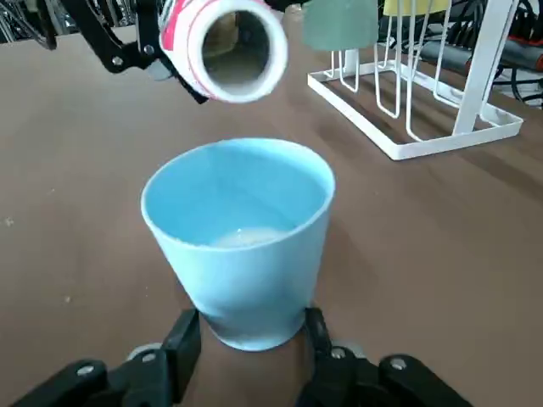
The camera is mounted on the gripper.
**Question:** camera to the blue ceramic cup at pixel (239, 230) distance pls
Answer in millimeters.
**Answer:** The depth is 173 mm.

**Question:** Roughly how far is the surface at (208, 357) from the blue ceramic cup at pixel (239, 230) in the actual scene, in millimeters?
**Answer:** Approximately 65 mm.

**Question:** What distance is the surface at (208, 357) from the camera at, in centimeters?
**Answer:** 16.1 cm or so.

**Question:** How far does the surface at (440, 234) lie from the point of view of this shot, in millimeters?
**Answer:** It's 214 mm away.

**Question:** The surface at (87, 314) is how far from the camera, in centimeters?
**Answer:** Around 18.7 cm.

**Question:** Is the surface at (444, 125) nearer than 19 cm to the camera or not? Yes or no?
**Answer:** no

